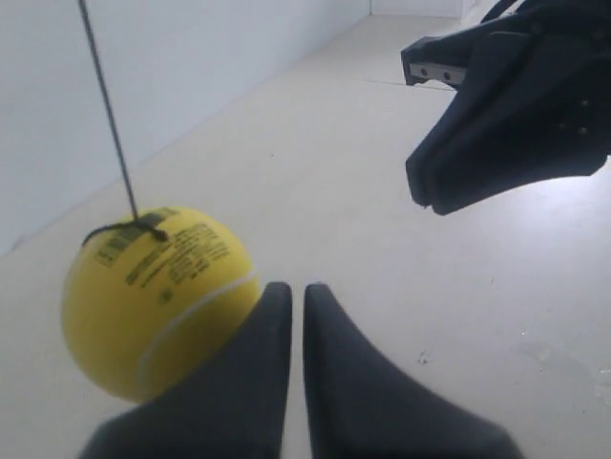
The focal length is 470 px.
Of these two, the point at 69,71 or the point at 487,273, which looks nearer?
the point at 487,273

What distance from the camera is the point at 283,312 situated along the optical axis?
98 millimetres

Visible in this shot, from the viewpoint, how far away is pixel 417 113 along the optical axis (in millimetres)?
726

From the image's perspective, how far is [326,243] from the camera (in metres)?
0.51

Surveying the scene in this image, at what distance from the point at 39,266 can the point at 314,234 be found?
0.32m

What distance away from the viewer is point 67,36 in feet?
1.84

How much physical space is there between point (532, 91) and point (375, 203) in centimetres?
38.4

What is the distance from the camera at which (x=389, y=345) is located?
39.3 cm

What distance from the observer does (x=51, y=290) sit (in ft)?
1.65

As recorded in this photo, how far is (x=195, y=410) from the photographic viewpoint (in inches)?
2.40

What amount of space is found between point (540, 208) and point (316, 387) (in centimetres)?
50.9

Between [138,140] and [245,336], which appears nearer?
[245,336]

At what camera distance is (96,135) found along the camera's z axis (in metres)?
0.63

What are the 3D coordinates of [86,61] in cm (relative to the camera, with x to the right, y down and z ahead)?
(-27.0, -18.2, 58.9)

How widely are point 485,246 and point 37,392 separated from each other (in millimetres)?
429

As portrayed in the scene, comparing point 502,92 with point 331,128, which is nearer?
point 502,92

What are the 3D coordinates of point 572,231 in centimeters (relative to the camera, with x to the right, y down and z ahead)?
(26.8, 2.4, 47.4)

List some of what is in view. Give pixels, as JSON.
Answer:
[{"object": "ball", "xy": [154, 301]}]
